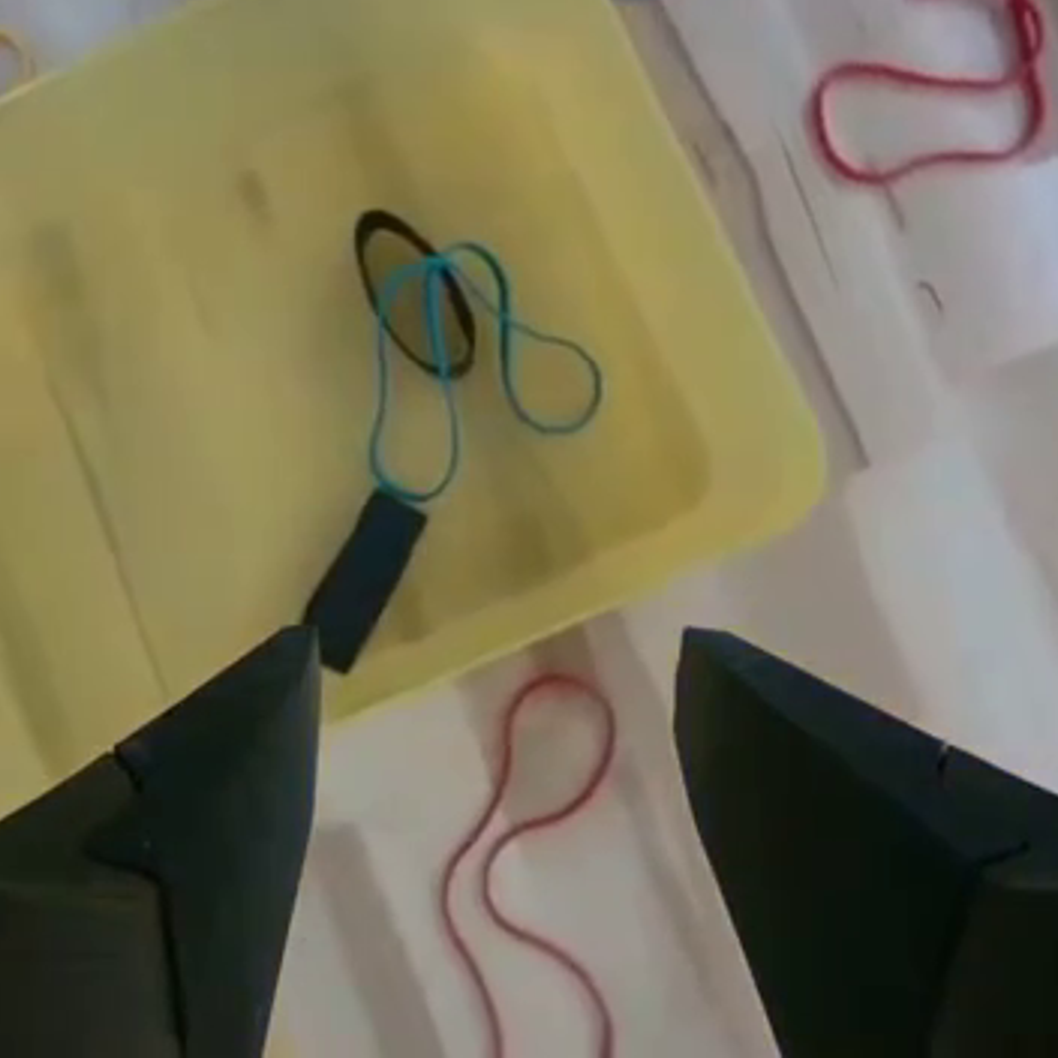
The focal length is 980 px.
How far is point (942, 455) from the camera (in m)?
0.30
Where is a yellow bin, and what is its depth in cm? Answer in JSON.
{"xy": [37, 332], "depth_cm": 31.6}
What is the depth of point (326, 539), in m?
0.31
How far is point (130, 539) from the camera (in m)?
0.31
